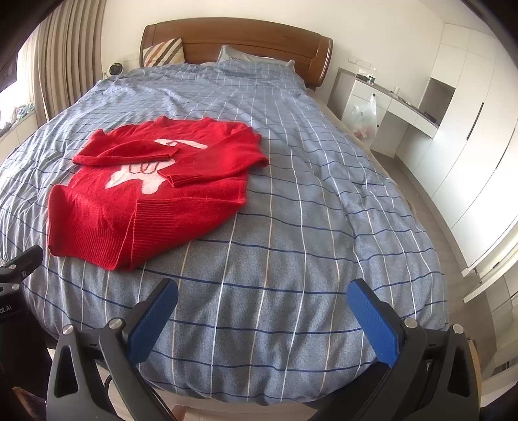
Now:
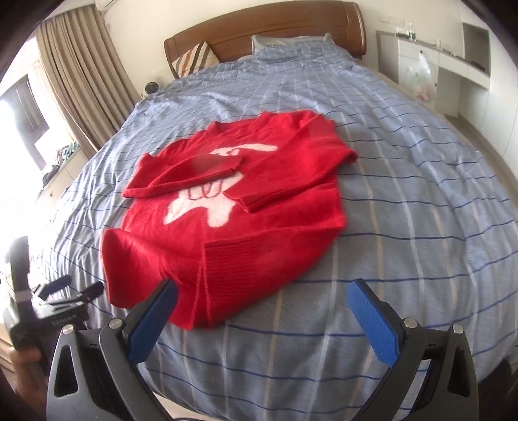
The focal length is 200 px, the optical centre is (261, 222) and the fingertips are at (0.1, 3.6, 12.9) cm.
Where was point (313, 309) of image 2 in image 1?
[212, 261]
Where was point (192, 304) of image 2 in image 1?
[119, 247]
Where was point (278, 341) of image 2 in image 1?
[183, 285]
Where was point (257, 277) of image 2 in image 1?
[173, 227]
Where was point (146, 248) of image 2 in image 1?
[90, 201]
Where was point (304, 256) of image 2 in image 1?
[210, 219]
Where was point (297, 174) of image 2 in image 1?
[217, 167]
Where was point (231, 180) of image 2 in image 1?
[166, 164]
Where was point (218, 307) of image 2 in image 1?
[140, 249]
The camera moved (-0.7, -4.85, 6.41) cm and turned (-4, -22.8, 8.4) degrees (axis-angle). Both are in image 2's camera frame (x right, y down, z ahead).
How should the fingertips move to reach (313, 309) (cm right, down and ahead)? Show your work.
Match in image 1: (212, 261)
Lens distortion: too large to triangulate
Depth ≈ 16.4 cm
Right of the camera ≈ 4.7 cm
Down from the camera ≈ 7.9 cm
From the fingertips = (right, down, depth) - fingertips = (4.7, 7.9, 16.4) - (0.1, 3.6, 12.9) = (4.6, 4.3, 3.5) cm
Between the fingers? no
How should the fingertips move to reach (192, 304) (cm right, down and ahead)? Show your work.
Match in image 1: (119, 247)
Lens distortion: large, but it has little effect on this depth
Without the rotation = (119, 247) rotated by (4, 22.8, -8.4) degrees = (220, 242)
Disparity in y = 242 - 304 = -62 px
Pixels from centre = 242 - 222 = 20 px
Depth = (focal length * move down - pixels from centre * move ahead) / disparity = (200 * (-4.85) - 20 * 6.41) / (-62) = (-970 - 128.2) / (-62) = -1098.2 / (-62) = 17.7 cm
Right of the camera ≈ -6.8 cm
Down from the camera ≈ 8.1 cm
From the fingertips = (right, down, depth) - fingertips = (-6.8, 8.1, 17.7) - (0.1, 3.6, 12.9) = (-6.9, 4.5, 4.8) cm
Between the fingers? no
